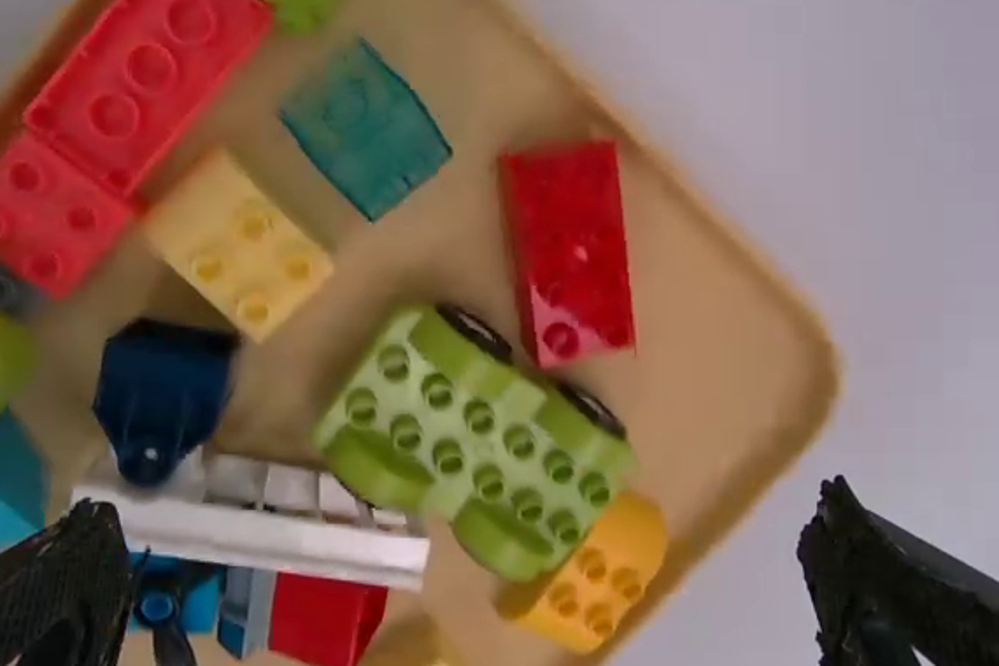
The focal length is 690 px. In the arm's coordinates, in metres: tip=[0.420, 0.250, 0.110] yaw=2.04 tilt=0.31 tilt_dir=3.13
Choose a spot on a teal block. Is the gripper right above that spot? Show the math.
Teal block: at (365, 128)
Spot straight below the gripper: (400, 344)
Error right in the picture ≈ -0.009 m
Error up in the picture ≈ 0.062 m
Picture right, in the arm's axes = (cos(yaw), sin(yaw)) = (cos(2.04), sin(2.04)) = (-0.452, 0.892)
Picture up, in the arm's axes = (-sin(yaw), cos(yaw)) = (-0.892, -0.452)
Move = error right × picture right + error up × picture up = -0.009 × (-0.452, 0.892) + 0.062 × (-0.892, -0.452) = (-0.051, -0.036) m
New position = tip + move = (0.420, 0.250) + (-0.051, -0.036) = (0.369, 0.214) m
Distance to move = √((-0.051)² + (-0.036)²) = 0.062 m
Lined up (within 0.02 m)? 0.062 ≥ 0.02, so no
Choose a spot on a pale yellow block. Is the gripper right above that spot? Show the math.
Pale yellow block: at (240, 244)
Spot straight below the gripper: (400, 344)
Error right in the picture ≈ -0.044 m
Error up in the picture ≈ 0.030 m
Picture right, in the arm's axes = (cos(yaw), sin(yaw)) = (cos(2.04), sin(2.04)) = (-0.452, 0.892)
Picture up, in the arm's axes = (-sin(yaw), cos(yaw)) = (-0.892, -0.452)
Move = error right × picture right + error up × picture up = -0.044 × (-0.452, 0.892) + 0.030 × (-0.892, -0.452) = (-0.007, -0.053) m
New position = tip + move = (0.420, 0.250) + (-0.007, -0.053) = (0.413, 0.197) m
Distance to move = √((-0.007)² + (-0.053)²) = 0.053 m
Lined up (within 0.02 m)? 0.053 ≥ 0.02, so no
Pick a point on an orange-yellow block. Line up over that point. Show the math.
Orange-yellow block: at (595, 575)
Spot straight below the gripper: (400, 344)
Error right in the picture ≈ 0.065 m
Error up in the picture ≈ -0.087 m
Picture right, in the arm's axes = (cos(yaw), sin(yaw)) = (cos(2.04), sin(2.04)) = (-0.452, 0.892)
Picture up, in the arm's axes = (-sin(yaw), cos(yaw)) = (-0.892, -0.452)
Move = error right × picture right + error up × picture up = 0.065 × (-0.452, 0.892) + (-0.087) × (-0.892, -0.452) = (0.048, 0.097) m
New position = tip + move = (0.420, 0.250) + (0.048, 0.097) = (0.468, 0.347) m
Distance to move = √(0.048² + 0.097²) = 0.108 m
Lined up already (within 0.02 m)? 0.108 ≥ 0.02, so no
